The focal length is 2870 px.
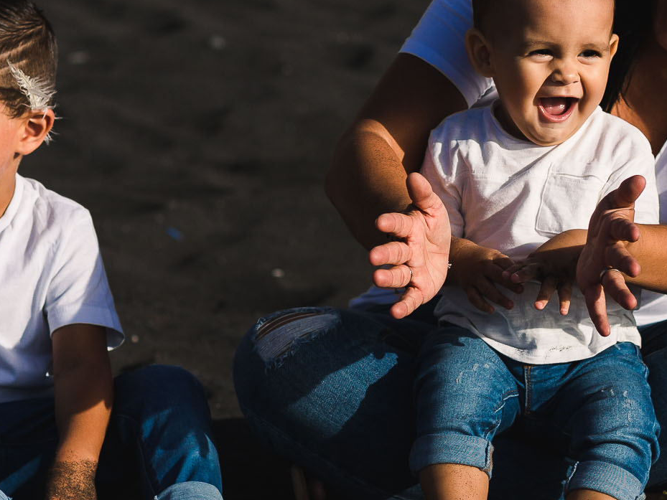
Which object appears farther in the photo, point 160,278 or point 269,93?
point 269,93

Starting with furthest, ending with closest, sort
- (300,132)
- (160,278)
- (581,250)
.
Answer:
(300,132), (160,278), (581,250)

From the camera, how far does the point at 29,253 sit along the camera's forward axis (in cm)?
508

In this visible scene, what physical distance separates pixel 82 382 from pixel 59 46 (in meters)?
6.41

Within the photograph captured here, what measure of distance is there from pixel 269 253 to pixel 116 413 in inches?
118

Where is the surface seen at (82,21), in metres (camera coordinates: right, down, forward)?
(-1.02, -0.93, 11.65)

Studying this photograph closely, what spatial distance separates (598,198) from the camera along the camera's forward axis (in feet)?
16.6

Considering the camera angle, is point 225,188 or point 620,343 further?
point 225,188

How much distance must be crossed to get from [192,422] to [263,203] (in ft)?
12.1

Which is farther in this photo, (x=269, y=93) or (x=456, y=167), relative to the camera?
(x=269, y=93)

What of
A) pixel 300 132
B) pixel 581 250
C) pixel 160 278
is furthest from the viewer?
pixel 300 132

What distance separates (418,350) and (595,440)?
63cm

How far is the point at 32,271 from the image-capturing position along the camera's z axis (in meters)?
5.05

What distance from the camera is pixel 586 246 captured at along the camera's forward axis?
4623 millimetres

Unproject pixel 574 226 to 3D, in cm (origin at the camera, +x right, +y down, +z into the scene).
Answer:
(42, -4, 505)

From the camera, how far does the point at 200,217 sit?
8499 millimetres

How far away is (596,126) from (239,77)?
5.66 m

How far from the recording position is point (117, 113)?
32.7ft

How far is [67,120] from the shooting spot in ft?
32.2

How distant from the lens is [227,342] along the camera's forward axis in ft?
23.5

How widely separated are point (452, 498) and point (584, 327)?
450 millimetres

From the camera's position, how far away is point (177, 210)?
852cm

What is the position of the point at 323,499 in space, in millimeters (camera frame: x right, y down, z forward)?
(-19, 458, 5274)
